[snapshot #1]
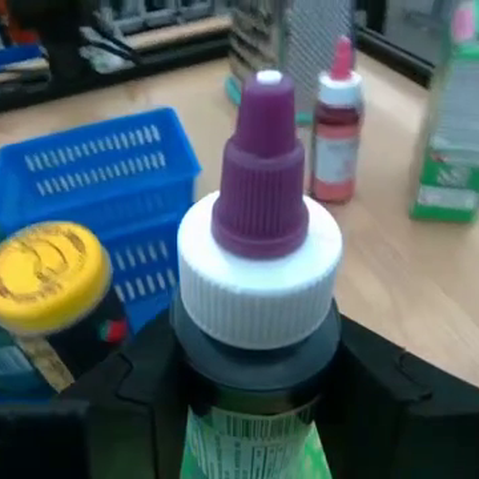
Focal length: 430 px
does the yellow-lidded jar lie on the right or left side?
left
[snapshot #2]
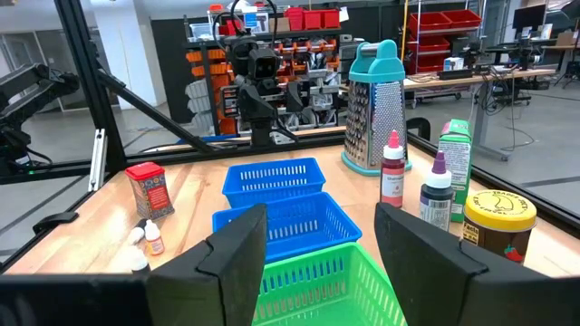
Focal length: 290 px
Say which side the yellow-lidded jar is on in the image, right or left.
right
